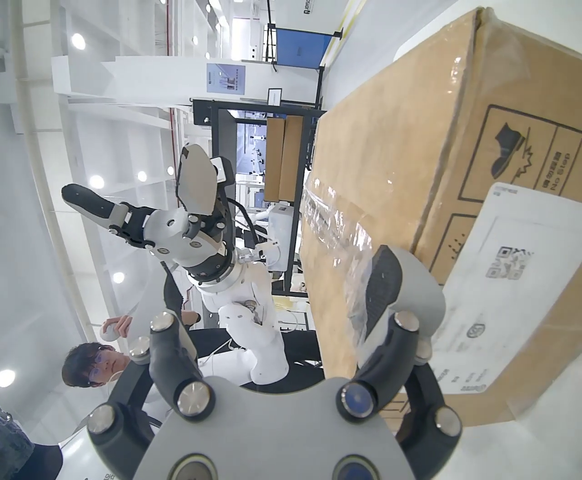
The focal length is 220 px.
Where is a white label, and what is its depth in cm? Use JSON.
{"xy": [522, 291], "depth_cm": 10.4}
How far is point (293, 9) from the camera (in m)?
2.10
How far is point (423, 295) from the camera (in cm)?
8.0
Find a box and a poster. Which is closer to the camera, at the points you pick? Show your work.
Box: at (387, 135), depth ≈ 11.9 cm
Poster: at (226, 77), depth ≈ 308.7 cm
Comparison: 11.9 < 308.7
Closer to the camera: box
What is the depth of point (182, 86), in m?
3.17
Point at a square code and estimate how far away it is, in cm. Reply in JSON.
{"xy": [509, 262], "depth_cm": 9.7}
